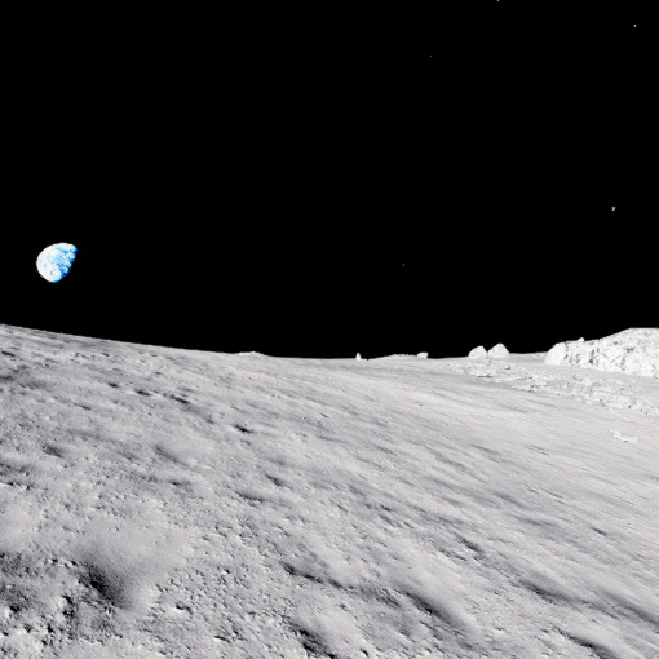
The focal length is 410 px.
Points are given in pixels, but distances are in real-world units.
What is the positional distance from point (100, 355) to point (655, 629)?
70.3 feet

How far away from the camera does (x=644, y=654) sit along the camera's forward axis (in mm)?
5319

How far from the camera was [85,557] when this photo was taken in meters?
5.03

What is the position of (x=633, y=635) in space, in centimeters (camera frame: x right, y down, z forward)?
(465, 469, 571)

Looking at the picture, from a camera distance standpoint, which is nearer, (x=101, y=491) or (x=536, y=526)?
(x=101, y=491)

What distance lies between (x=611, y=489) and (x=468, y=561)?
28.5 ft

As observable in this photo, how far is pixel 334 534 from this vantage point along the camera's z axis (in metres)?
6.86

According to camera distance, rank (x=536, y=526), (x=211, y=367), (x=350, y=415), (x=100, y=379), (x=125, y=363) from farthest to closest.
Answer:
(x=211, y=367)
(x=125, y=363)
(x=350, y=415)
(x=100, y=379)
(x=536, y=526)

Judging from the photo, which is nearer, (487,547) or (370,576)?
(370,576)

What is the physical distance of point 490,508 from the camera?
371 inches

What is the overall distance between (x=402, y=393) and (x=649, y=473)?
11.9 meters

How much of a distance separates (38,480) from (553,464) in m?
14.6

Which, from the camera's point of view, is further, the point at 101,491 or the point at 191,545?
the point at 101,491

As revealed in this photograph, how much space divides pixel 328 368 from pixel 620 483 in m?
21.1

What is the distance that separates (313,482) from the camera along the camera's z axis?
8.91 m

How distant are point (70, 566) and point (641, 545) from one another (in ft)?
36.9

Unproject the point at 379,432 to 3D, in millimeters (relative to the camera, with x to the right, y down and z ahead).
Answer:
(1808, 3739, 14449)

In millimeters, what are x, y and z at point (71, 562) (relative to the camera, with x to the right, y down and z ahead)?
(-2959, 2726, 4889)

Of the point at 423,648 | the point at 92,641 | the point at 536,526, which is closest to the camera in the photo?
the point at 92,641

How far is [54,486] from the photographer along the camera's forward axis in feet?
21.3

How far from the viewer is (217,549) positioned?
5.74 meters

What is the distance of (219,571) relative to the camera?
527 centimetres

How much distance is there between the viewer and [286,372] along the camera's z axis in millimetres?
25912
